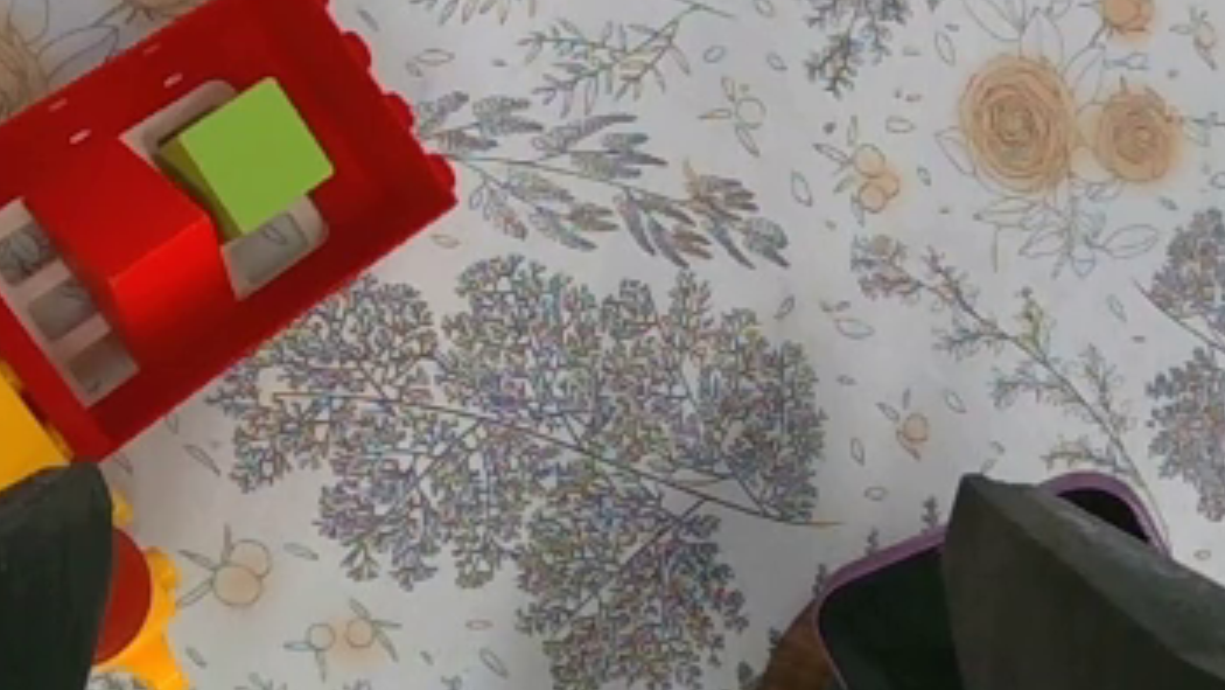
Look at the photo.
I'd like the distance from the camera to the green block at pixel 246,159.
12.4 in
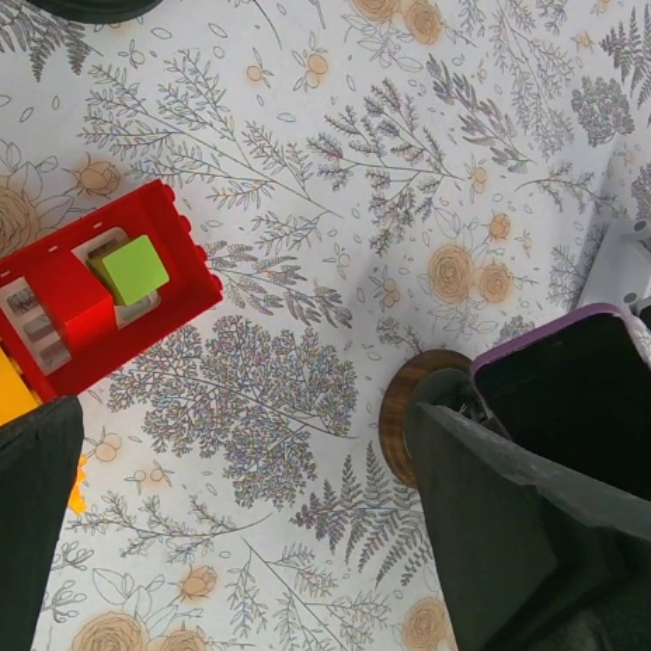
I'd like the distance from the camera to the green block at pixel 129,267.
10.8 in
